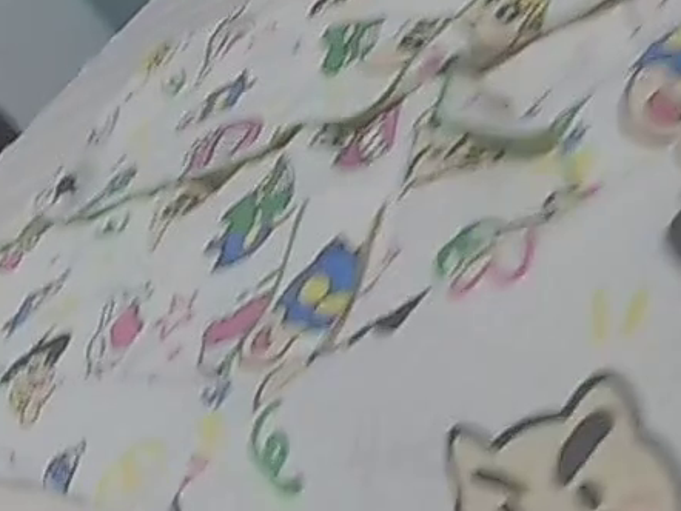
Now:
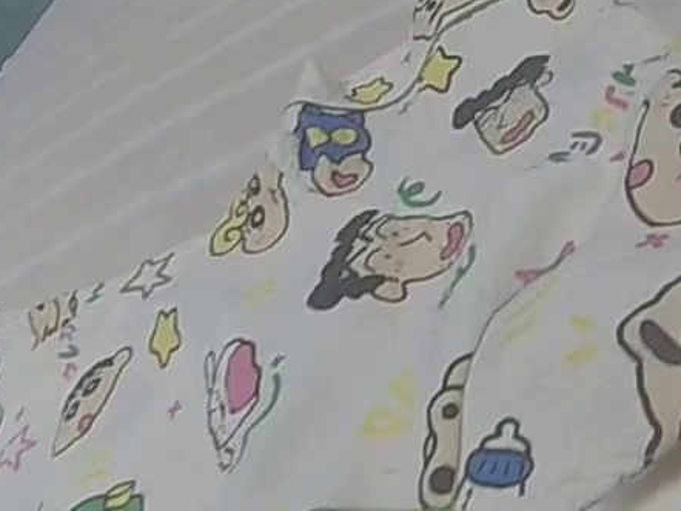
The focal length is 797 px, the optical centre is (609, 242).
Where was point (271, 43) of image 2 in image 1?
out of view
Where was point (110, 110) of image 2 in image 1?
out of view
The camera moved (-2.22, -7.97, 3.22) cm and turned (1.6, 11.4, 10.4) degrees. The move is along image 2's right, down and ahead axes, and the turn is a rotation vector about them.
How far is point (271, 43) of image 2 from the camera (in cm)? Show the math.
Same point in image 1: out of view, so can't triangulate
Estimated depth ≈ 46.3 cm
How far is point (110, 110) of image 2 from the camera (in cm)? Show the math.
Same point in image 1: out of view, so can't triangulate
Estimated depth ≈ 54.3 cm
